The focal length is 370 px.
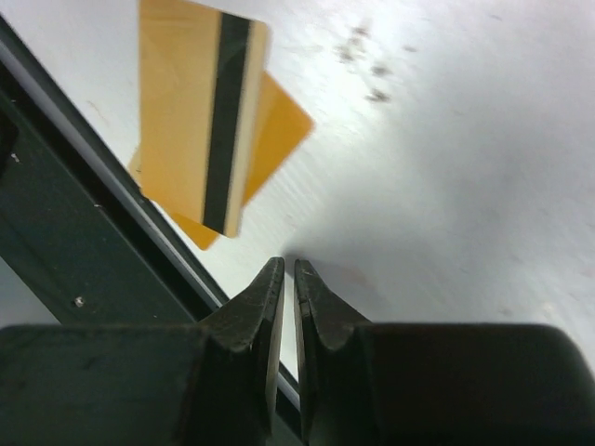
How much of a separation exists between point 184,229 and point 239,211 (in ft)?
0.12

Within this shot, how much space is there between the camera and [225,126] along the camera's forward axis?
0.14 metres

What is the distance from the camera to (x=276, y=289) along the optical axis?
116 mm

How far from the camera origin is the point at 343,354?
0.04 meters

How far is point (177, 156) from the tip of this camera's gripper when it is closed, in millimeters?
67

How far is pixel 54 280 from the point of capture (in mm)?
245

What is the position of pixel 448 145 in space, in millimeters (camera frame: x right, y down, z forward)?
(45, -23, 107)

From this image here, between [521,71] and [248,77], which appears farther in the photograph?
[248,77]

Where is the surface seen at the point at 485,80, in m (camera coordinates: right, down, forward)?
(0.051, -0.038, 0.097)

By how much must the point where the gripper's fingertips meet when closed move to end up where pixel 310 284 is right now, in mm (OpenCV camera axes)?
(7, 0, -38)

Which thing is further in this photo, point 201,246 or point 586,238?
point 201,246

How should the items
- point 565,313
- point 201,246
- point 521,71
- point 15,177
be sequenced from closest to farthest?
point 521,71
point 565,313
point 201,246
point 15,177

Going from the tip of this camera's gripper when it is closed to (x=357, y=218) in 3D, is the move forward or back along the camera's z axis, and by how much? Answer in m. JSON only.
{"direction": "back", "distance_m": 0.018}

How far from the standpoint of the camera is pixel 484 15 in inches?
3.58

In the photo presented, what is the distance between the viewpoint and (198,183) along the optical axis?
0.16 metres

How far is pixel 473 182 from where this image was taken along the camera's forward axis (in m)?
0.11

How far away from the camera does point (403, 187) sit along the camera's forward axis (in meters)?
0.12

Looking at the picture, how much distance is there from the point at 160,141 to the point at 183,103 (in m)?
0.02

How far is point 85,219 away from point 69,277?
0.06 metres

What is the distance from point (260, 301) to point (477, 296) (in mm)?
76

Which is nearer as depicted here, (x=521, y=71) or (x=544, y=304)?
(x=521, y=71)

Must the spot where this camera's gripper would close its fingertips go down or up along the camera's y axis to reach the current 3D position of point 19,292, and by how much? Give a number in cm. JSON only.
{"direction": "down", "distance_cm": 3.7}

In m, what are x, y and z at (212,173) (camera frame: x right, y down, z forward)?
(-0.034, -0.020, 0.151)

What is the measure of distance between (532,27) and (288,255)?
0.11 m

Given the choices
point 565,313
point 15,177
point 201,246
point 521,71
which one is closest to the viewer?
point 521,71

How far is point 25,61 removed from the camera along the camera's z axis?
174mm

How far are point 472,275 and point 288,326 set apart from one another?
3.31 inches
